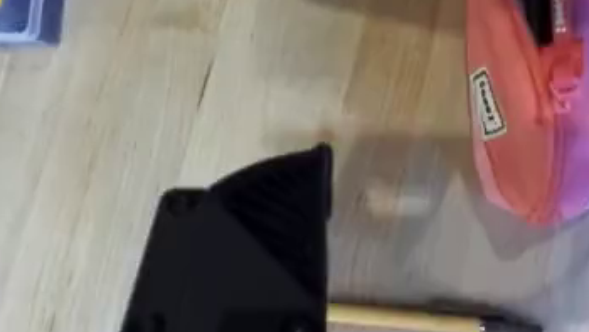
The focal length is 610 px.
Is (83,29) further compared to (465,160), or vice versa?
(83,29)

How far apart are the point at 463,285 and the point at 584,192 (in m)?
0.09

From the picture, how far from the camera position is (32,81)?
418mm

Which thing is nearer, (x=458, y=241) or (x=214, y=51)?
(x=458, y=241)

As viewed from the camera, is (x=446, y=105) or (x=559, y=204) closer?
(x=559, y=204)

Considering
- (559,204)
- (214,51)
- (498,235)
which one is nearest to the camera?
(559,204)

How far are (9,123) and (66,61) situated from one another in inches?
2.19

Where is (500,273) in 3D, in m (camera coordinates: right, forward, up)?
(0.119, 0.350, -0.062)

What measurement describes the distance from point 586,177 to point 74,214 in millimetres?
305

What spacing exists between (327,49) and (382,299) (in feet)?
0.51

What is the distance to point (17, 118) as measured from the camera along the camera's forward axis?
1.371 ft

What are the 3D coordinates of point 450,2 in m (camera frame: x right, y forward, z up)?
(0.097, 0.370, 0.101)

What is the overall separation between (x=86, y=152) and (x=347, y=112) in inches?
6.74

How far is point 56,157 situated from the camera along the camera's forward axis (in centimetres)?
41.0

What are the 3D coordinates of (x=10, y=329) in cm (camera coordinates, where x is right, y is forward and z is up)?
(-17.7, 40.5, -10.2)

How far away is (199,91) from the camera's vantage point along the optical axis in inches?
15.57

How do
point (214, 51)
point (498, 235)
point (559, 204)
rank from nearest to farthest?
point (559, 204)
point (498, 235)
point (214, 51)

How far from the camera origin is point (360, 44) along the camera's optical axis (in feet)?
1.24

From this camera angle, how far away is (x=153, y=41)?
0.41 meters

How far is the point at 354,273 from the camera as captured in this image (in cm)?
36.6

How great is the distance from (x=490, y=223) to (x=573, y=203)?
0.06 metres

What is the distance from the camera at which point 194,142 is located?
39.3cm

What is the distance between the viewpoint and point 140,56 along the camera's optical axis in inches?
15.96
